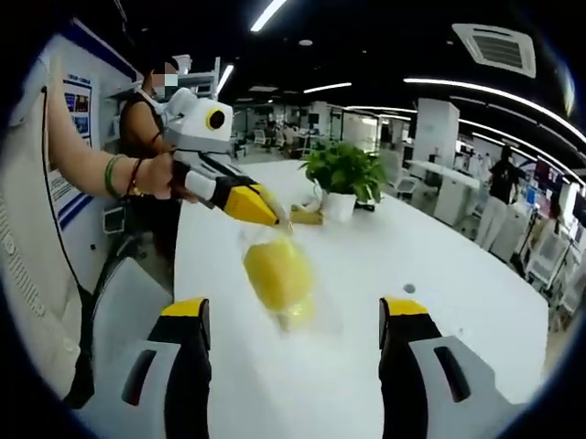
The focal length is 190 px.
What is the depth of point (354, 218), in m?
0.85
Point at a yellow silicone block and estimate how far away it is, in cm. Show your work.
Position in the image: (277, 267)
Opposite edges: (264, 243), (296, 304)
Size in the image = sqrt((296 - 264)^2 + (304 - 243)^2) = 69 px
True size: about 6.3 cm
Depth = focal length * true size / size in the image = 190 * 6.3 / 69 = 17.3 cm
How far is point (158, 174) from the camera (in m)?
0.19
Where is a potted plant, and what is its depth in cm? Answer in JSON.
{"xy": [349, 174], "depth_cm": 69.0}
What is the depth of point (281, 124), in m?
5.79
